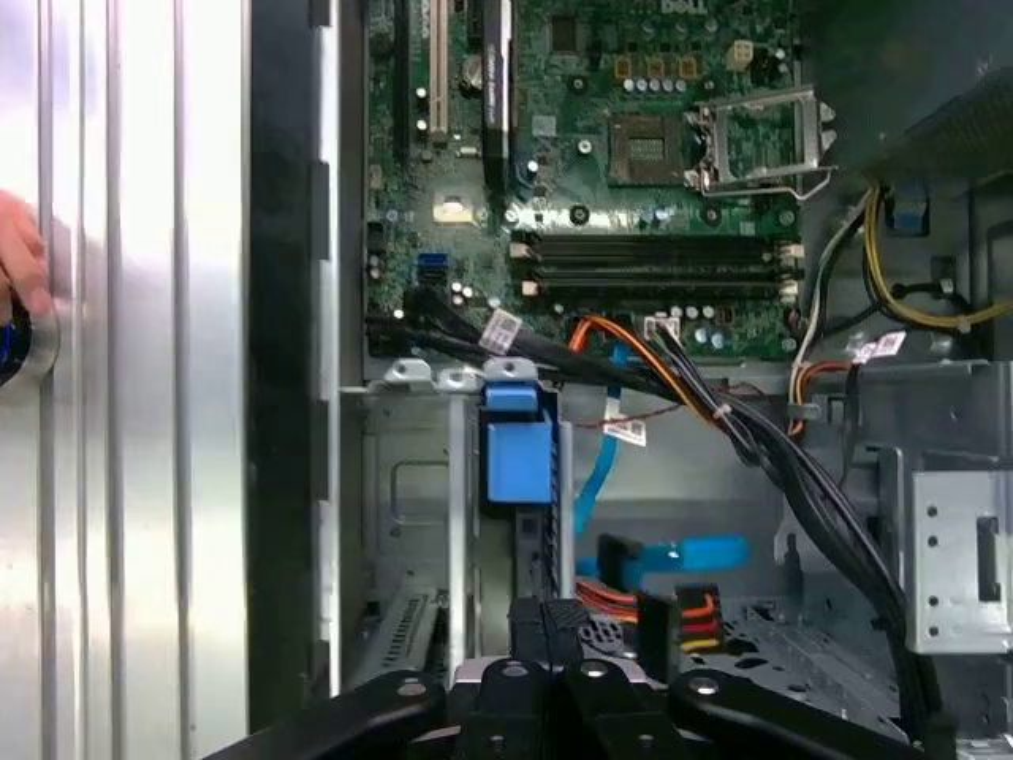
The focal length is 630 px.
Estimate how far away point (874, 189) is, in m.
0.345
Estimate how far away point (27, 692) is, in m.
0.364
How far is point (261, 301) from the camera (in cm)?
19.3
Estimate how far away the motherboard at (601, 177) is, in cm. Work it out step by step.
Actual span ≈ 23.9 cm
Opposite edges: (368, 174), (803, 181)
Span in the image = √((803 − 368)² + (181 − 174)²) = 435 px
Distance from the camera = focal length × actual span ÷ span in the image = 630 × 23.9 ÷ 435 = 34.6 cm
